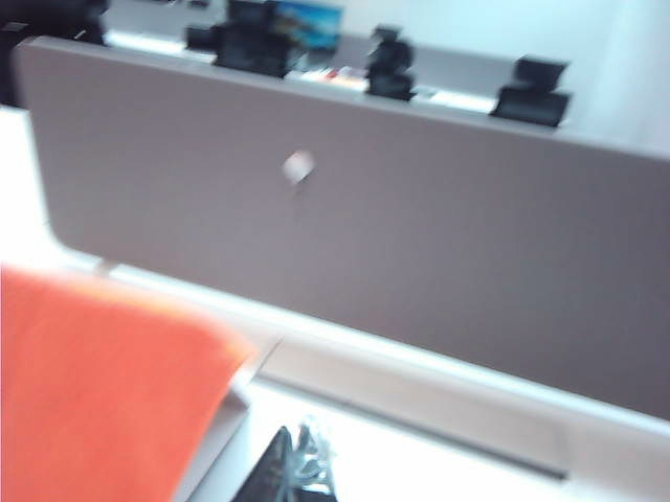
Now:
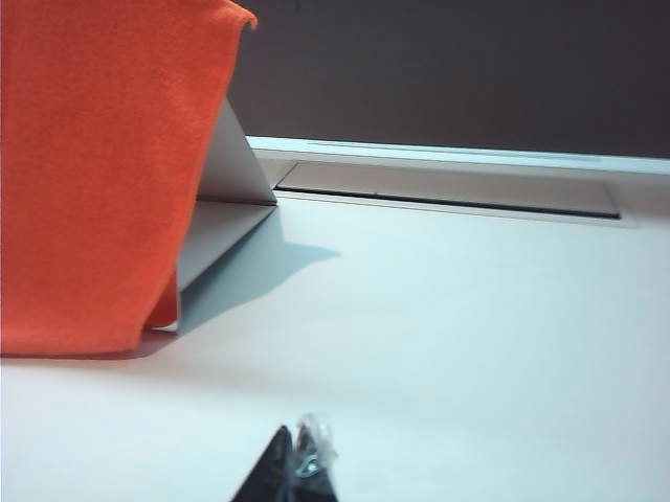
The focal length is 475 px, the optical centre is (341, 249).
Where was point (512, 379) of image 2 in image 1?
out of view
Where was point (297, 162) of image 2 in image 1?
[279, 341]
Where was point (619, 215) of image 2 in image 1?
[565, 475]
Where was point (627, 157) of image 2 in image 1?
[582, 396]
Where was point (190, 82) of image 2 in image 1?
[184, 405]
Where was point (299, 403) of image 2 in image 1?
out of view
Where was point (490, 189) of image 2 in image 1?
[454, 414]
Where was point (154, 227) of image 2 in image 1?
out of view
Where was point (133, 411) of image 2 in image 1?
out of view
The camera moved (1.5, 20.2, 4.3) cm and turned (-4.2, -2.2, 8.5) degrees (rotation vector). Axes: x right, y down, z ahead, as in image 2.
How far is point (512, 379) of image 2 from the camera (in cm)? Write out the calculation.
Match in image 1: out of view, so can't triangulate
Depth: about 29.9 cm
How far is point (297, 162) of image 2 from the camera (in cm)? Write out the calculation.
Match in image 1: (279, 341)
Lens distortion: small
Without the rotation = (279, 341) rotated by (4.2, 2.2, -8.5) degrees = (310, 312)
Disparity in y = 312 - 162 = 150 px
Pixels from centre = 312 - 249 = 63 px
Depth = (focal length * move down - pixels from centre * move ahead) / disparity = (475 * 20.2 - 63 * 4.3) / 150 = (9595 - 270.9) / 150 = 9324.1 / 150 = 62.2 cm
